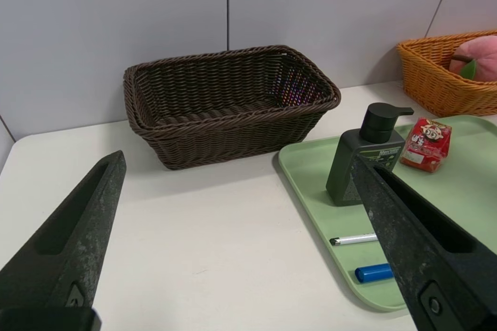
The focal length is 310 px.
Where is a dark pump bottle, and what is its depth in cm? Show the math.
Location: (374, 140)
Edges: (337, 145), (395, 163)
Size in the image = sqrt((395 - 337)^2 + (163 - 145)^2) = 61 px
Actual size: about 6.9 cm
Depth = focal length * actual size / size in the image = 310 * 6.9 / 61 = 35.1 cm
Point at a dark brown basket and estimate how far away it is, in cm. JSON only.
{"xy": [225, 105], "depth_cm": 57.1}
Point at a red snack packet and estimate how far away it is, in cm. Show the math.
Location: (425, 152)
Edges: (407, 138), (447, 152)
Size in the image = sqrt((447 - 407)^2 + (152 - 138)^2) = 42 px
Actual size: about 6.0 cm
Depth = focal length * actual size / size in the image = 310 * 6.0 / 42 = 44.3 cm
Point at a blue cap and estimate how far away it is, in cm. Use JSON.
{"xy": [374, 272], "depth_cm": 31.4}
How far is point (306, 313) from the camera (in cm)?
30.3
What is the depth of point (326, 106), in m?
0.404
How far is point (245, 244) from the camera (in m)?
0.365
